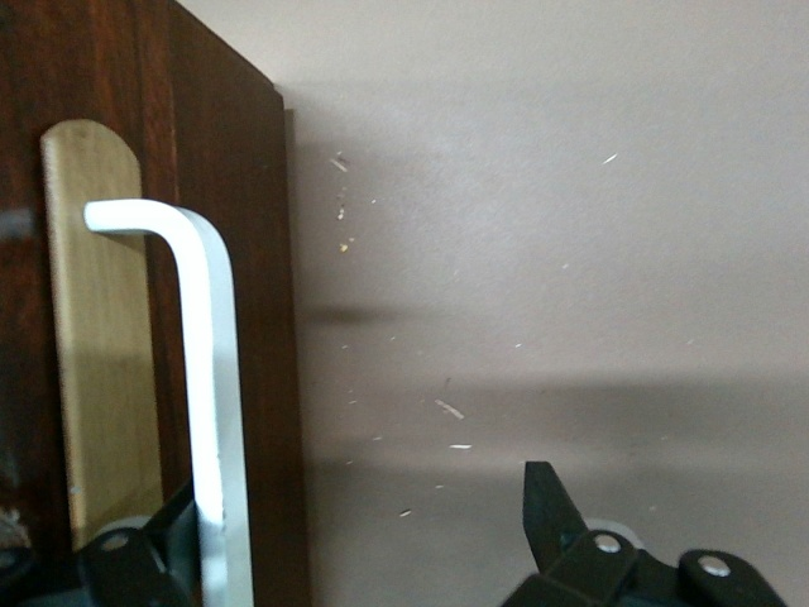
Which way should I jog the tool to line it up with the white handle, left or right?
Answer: Should be left.
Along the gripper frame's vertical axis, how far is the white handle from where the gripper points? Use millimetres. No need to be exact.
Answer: You need 83 mm up.
